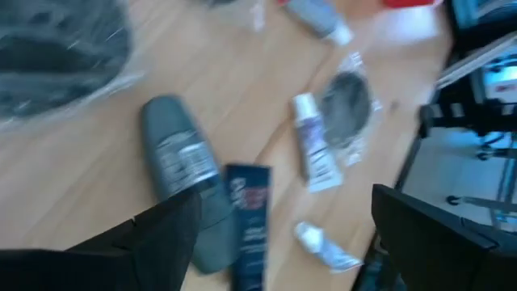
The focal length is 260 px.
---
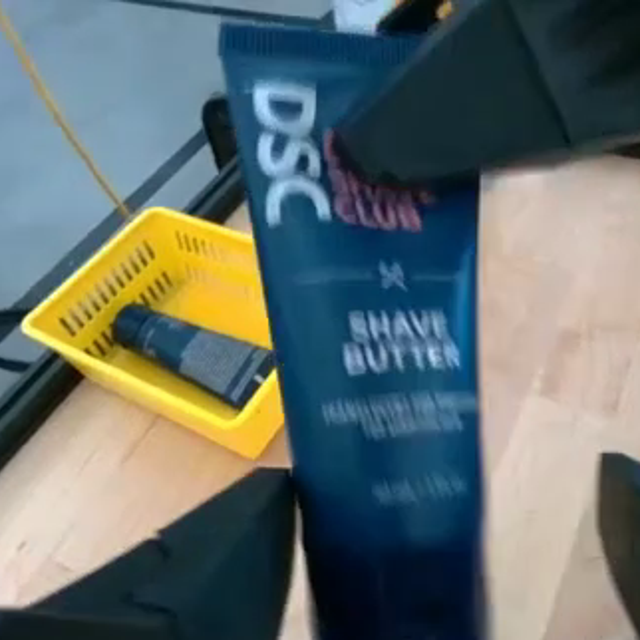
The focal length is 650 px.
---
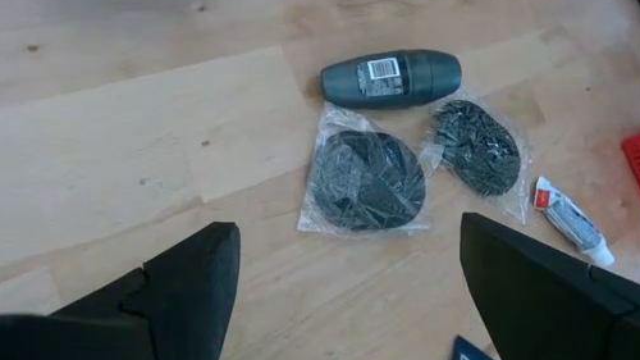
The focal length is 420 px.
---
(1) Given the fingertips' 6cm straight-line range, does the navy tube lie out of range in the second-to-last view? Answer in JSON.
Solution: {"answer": false}
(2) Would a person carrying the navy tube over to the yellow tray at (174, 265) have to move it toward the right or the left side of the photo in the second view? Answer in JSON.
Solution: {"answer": "left"}
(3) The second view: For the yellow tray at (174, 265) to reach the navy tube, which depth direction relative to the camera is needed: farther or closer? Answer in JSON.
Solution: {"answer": "closer"}
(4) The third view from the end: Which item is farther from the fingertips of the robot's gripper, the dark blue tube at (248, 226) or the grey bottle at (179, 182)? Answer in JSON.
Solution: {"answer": "dark blue tube"}
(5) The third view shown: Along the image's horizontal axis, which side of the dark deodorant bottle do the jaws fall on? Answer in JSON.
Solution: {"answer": "left"}
